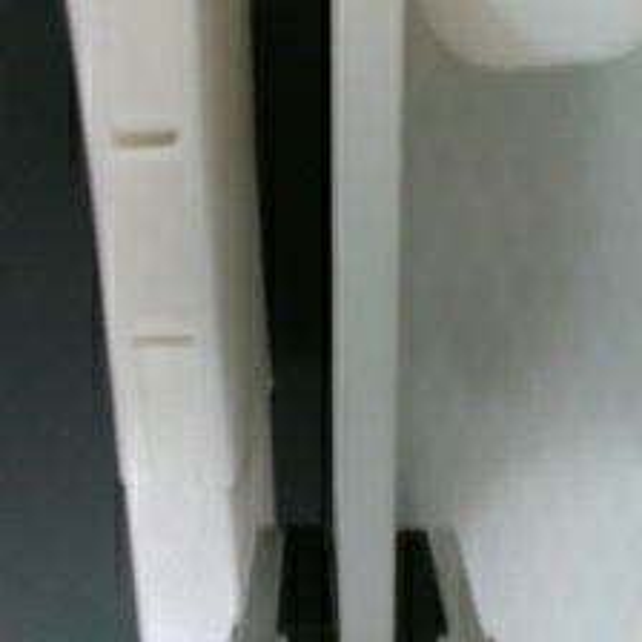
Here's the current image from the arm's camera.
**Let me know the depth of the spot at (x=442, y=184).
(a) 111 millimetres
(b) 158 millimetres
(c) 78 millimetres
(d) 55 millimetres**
c

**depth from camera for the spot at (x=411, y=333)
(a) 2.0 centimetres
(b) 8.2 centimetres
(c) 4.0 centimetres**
b

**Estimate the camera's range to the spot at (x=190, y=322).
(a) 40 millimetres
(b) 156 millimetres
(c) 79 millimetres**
c

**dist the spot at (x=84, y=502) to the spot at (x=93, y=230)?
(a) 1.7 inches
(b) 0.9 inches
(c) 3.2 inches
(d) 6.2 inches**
a

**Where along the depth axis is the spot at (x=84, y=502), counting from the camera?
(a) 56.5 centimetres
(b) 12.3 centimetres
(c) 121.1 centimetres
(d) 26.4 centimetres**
b

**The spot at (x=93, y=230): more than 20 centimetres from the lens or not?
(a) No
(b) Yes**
a

